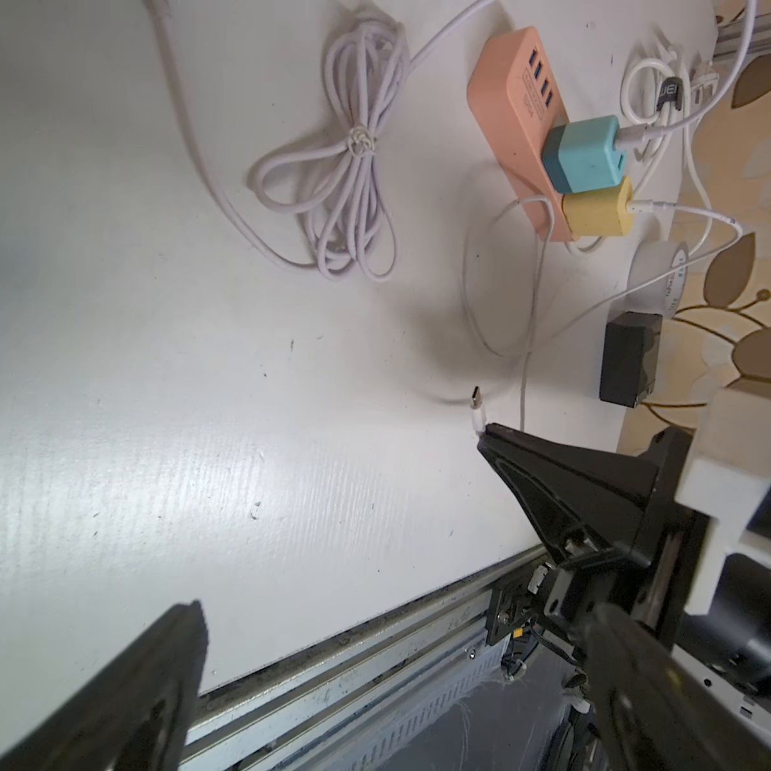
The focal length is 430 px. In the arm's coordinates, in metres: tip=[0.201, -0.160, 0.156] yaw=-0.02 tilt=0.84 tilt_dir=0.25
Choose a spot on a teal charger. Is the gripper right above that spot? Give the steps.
Teal charger: pixel (584, 162)
Going straight down, the gripper lands at: (155, 444)
Gap right in the picture ≈ 0.263 m
Gap up in the picture ≈ 0.132 m
Picture right, in the arm's axes = (cos(yaw), sin(yaw)) = (cos(-0.02), sin(-0.02)) = (1.000, -0.020)
Picture up, in the arm's axes = (-sin(yaw), cos(yaw)) = (0.020, 1.000)
Move = gap right × picture right + gap up × picture up = 0.263 × (1.000, -0.020) + 0.132 × (0.020, 1.000) = (0.266, 0.127) m
Target = tip + move = (0.201, -0.160) + (0.266, 0.127) = (0.467, -0.033) m
Length of the move = √(0.266² + 0.127²) = 0.295 m
Lined up (within 0.02 m)? 0.295 ≥ 0.02, so no
